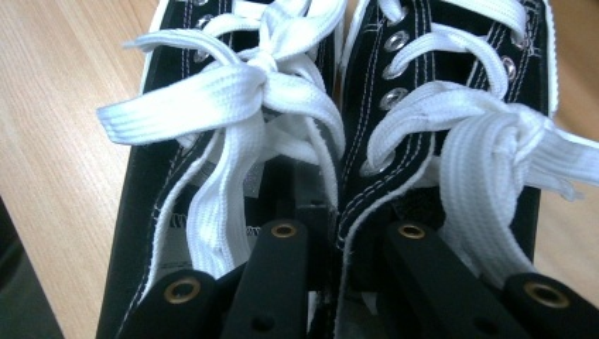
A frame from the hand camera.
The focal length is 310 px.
<question>Say the depth of the point at (x=342, y=153).
A: 110 mm B: 77 mm</question>
<answer>A</answer>
<question>Please give distance of the point at (x=565, y=27) from the point at (x=495, y=187).
A: 130 mm B: 209 mm</question>
<answer>B</answer>
<question>how far away is the point at (x=211, y=212) from the point at (x=503, y=37)
A: 127 mm B: 269 mm</question>
<answer>A</answer>
<question>I want to know how far the point at (x=447, y=260) is from the point at (x=342, y=153).
A: 108 mm B: 56 mm C: 15 mm D: 29 mm</question>
<answer>B</answer>
<question>Tell me the distance from the camera to the point at (x=565, y=27).
A: 203 mm B: 800 mm C: 403 mm D: 103 mm</question>
<answer>A</answer>
<question>Say the depth of the point at (x=211, y=212).
A: 40 mm B: 60 mm C: 88 mm</question>
<answer>C</answer>
<question>Am I right that the point at (x=495, y=187) is closer to the camera than the point at (x=360, y=158), or not?
A: Yes B: No</question>
<answer>A</answer>
